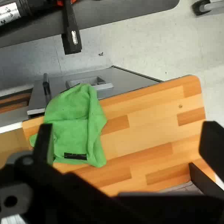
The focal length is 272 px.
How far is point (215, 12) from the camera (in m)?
1.10
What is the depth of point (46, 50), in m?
1.08
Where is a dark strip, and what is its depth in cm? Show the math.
Location: (75, 156)
Opposite edges: (63, 155), (87, 157)
Span in the image = √((87 - 63)² + (157 - 155)²) = 24 px
Real span ≈ 4.9 cm
Distance from the camera = focal length · real span / span in the image = 272 · 4.9 / 24 = 55.5 cm
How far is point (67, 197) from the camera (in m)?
0.09
